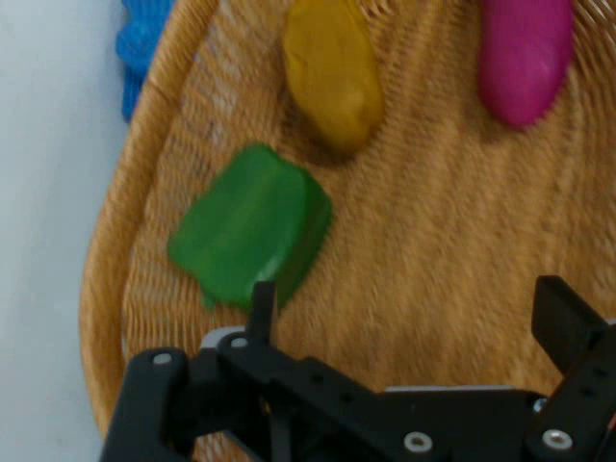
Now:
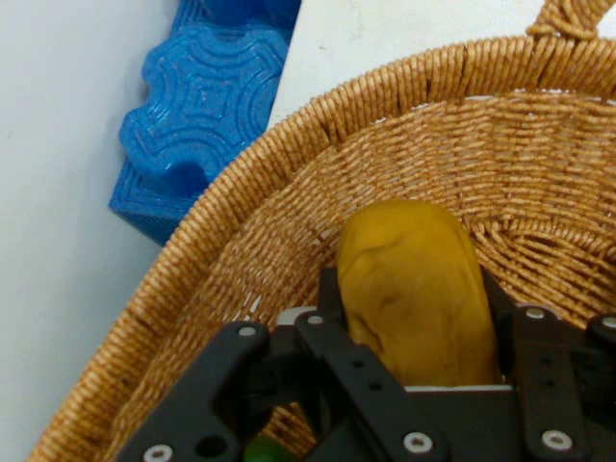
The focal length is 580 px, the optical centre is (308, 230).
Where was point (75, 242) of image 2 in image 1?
[104, 144]
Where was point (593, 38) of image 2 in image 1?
out of view
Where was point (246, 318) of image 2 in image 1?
[231, 105]
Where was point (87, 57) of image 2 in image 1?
out of view
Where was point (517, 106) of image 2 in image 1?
out of view
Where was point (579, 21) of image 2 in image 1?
out of view
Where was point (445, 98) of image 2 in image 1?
out of view
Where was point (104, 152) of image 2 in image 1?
[108, 73]
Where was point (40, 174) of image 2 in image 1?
[66, 91]
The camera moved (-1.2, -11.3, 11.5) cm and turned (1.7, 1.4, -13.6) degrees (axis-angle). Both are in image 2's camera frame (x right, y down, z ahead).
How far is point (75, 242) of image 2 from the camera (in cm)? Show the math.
Same point in image 1: (104, 144)
Lens distortion: small
Without the rotation = (104, 144) rotated by (-1.7, -1.4, 13.6) degrees = (113, 113)
Parallax in y = 113 - 242 = -129 px
Pixels from centre = 113 - 230 = -117 px
Depth = (focal length * move down - pixels from centre * move ahead) / parallax = (580 * (-11.3) - (-117) * 11.5) / (-129) = (-6554 - (-1345.5)) / (-129) = -5208.5 / (-129) = 40.4 cm
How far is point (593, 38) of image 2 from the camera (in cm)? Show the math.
Same point in image 1: out of view, so can't triangulate
Depth by eye ~ 19.5 cm
